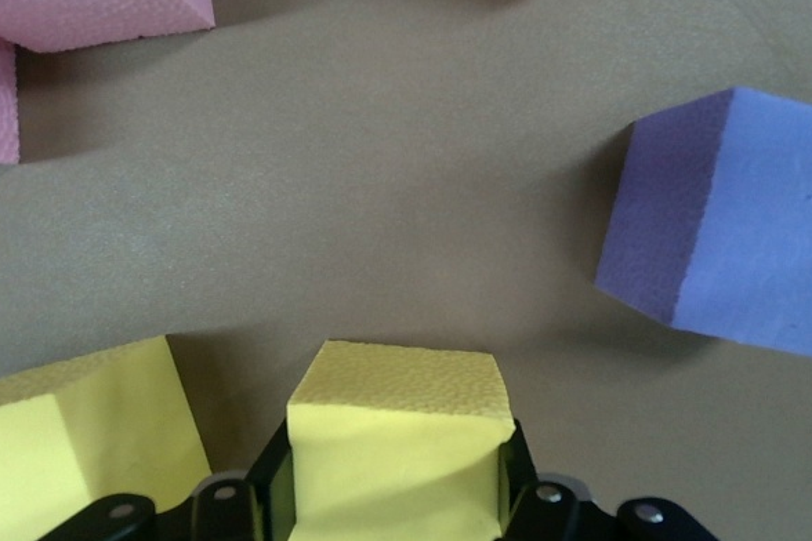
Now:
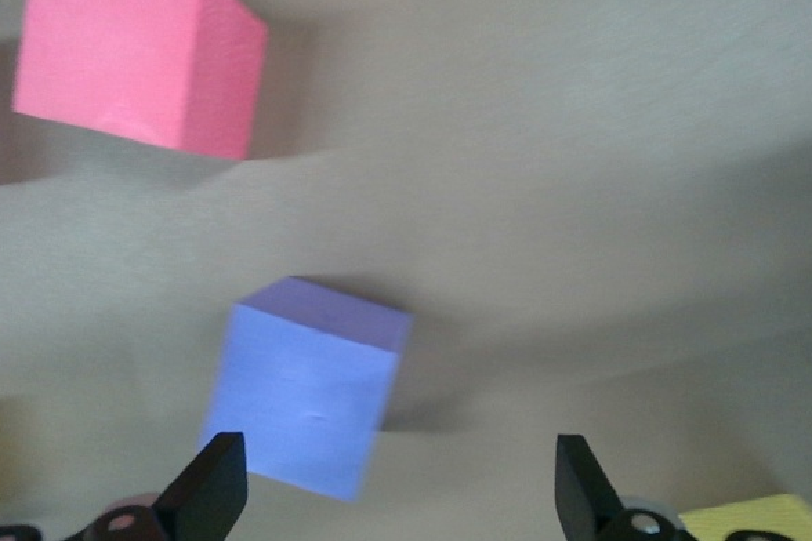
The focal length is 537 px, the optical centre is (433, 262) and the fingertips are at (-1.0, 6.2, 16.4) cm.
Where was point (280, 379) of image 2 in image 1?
[800, 197]
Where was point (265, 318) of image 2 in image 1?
[779, 104]
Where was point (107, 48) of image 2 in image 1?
out of view
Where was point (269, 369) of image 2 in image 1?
[782, 185]
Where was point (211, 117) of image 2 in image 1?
out of view
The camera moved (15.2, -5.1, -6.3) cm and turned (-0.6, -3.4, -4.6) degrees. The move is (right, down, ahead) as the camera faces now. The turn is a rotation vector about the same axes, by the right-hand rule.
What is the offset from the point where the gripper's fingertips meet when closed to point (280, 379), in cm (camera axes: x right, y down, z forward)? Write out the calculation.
Match in image 1: (800, 197)
Lens distortion: small
Corrected for the turn = (800, 197) rotated by (0.6, 3.4, 4.6) degrees = (854, 221)
Disparity in x = 854 - 280 = 574 px
Pixels from centre = 854 - 433 = 421 px
Depth = (focal length * move right - pixels from centre * move ahead) / disparity = (537 * 15.2 - 421 * (-6.3)) / 574 = (8162.4 - (-2652.3)) / 574 = 10814.7 / 574 = 18.8 cm
Right of the camera = (x - centre x) * depth / focal length = (280 - 433) * 18.8 / 537 = -5.4 cm
Down from the camera = (y - centre y) * depth / focal length = (379 - 262) * 18.8 / 537 = 4.1 cm
From the fingertips = (right, down, depth) - fingertips = (-5.4, 4.1, 18.8) - (-1.0, 6.2, 16.4) = (-4.4, -2.1, 2.4) cm
Would closing now pinch that exact spot? no
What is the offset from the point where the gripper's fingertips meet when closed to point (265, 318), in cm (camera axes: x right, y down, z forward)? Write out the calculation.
Match in image 1: (779, 104)
Lens distortion: small
Corrected for the turn = (779, 104) rotated by (0.6, 3.4, 4.6) degrees = (840, 122)
Disparity in x = 840 - 265 = 575 px
Pixels from centre = 840 - 433 = 407 px
Depth = (focal length * move right - pixels from centre * move ahead) / disparity = (537 * 15.2 - 407 * (-6.3)) / 575 = (8162.4 - (-2564.1)) / 575 = 10726.5 / 575 = 18.7 cm
Right of the camera = (x - centre x) * depth / focal length = (265 - 433) * 18.7 / 537 = -5.9 cm
Down from the camera = (y - centre y) * depth / focal length = (318 - 262) * 18.7 / 537 = 2.0 cm
From the fingertips = (right, down, depth) - fingertips = (-5.9, 2.0, 18.7) - (-1.0, 6.2, 16.4) = (-4.9, -4.2, 2.3) cm
Would closing now pinch that exact spot? no
